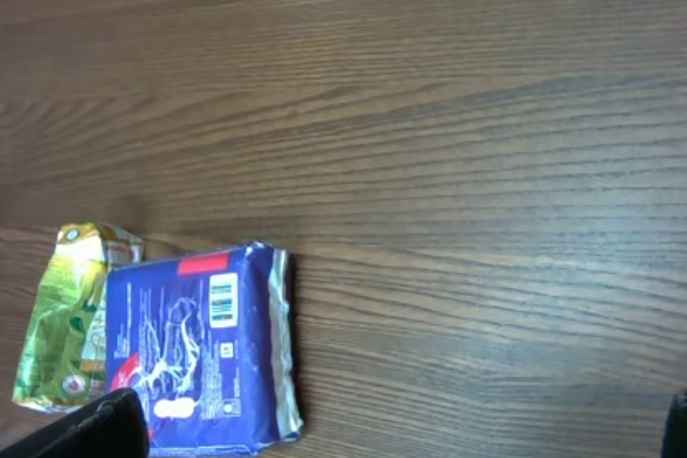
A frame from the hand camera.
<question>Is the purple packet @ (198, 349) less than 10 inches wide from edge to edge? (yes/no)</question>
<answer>Yes</answer>
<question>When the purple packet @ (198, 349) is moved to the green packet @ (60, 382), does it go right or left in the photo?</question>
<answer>Left</answer>
